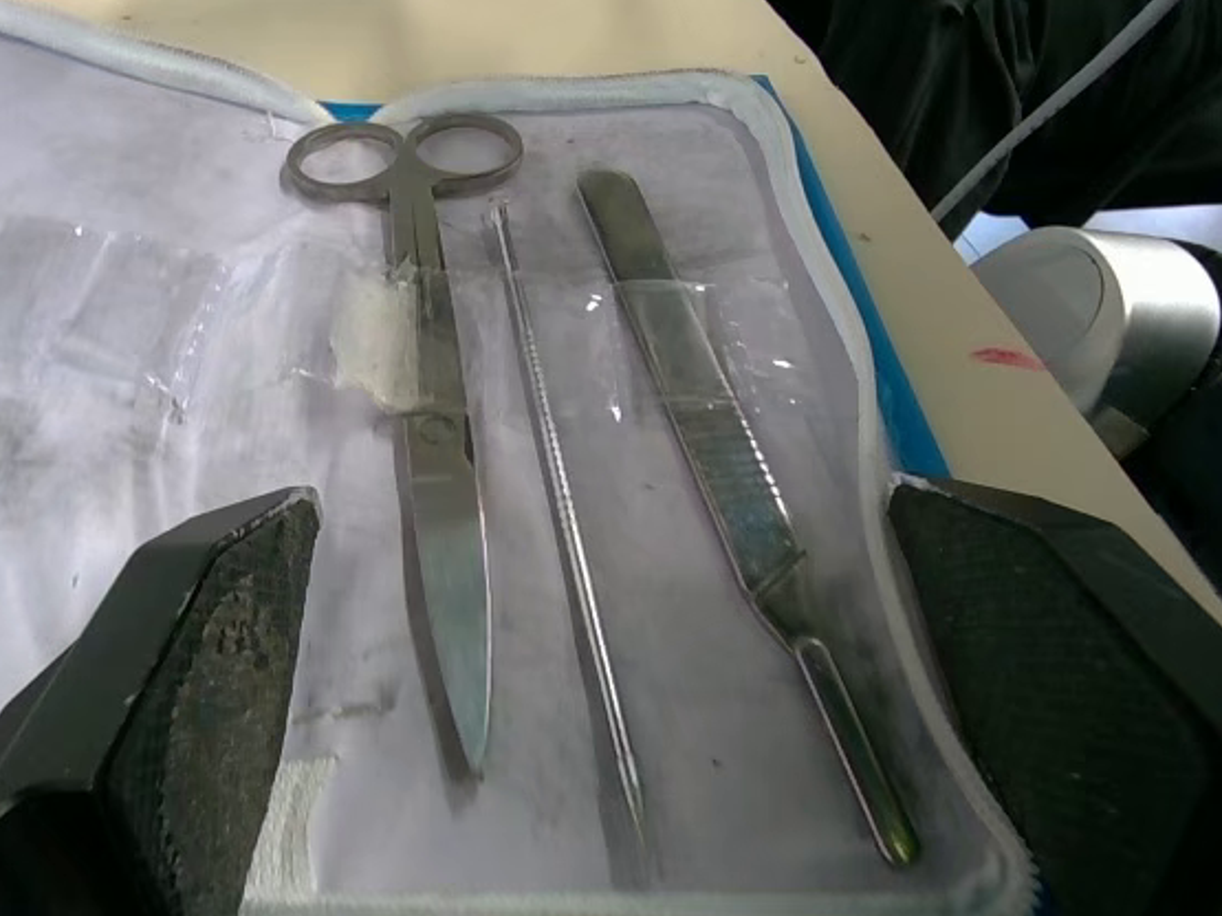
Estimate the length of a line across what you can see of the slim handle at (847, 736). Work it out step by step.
Real size ≈ 2.3 cm
Opposite edges: (801, 637), (908, 865)
Apparent size = √((908 − 801)² + (865 − 637)²) = 252 px
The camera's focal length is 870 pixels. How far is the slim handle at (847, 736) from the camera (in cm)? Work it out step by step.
Depth = focal length × real size ÷ apparent size = 870 × 2.3 ÷ 252 = 7.9 cm
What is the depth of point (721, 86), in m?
0.162
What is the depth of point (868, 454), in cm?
10.6
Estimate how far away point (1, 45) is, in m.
0.173
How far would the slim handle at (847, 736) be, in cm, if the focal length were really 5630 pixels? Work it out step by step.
Depth = focal length × real size ÷ apparent size = 5630 × 2.3 ÷ 252 = 51.4 cm
